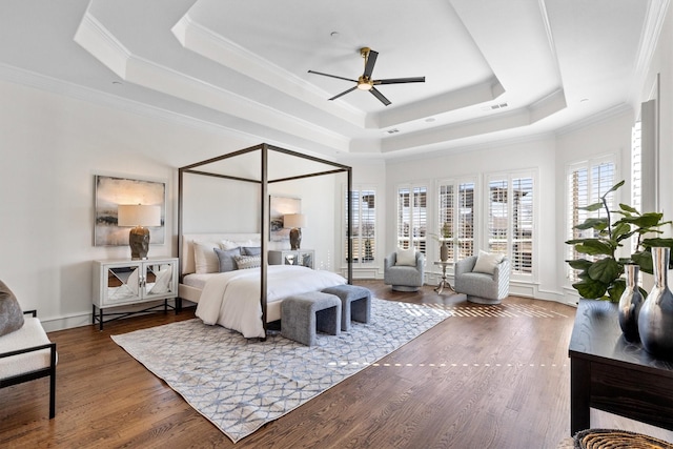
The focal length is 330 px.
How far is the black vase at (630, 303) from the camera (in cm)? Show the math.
Opposite edges: (635, 264), (627, 340)
Physical size ≈ 34.9 cm
Size in pixels = √((635 - 627)² + (340 - 264)²) = 76 px
Distance from the camera = focal length · physical size / size in pixels = 330 · 34.9 / 76 = 151.5 cm
